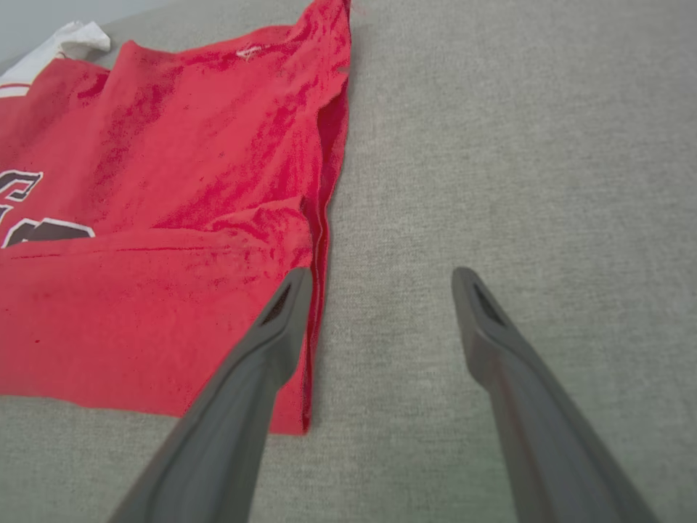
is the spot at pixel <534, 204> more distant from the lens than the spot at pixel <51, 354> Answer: No
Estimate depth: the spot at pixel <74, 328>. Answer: 7.3 inches
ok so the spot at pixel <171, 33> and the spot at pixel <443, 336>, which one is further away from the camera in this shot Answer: The spot at pixel <171, 33>
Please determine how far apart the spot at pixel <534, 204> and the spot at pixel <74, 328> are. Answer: 9.1 inches
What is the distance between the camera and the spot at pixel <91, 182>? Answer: 8.8 inches
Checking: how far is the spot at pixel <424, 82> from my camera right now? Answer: 7.7 inches
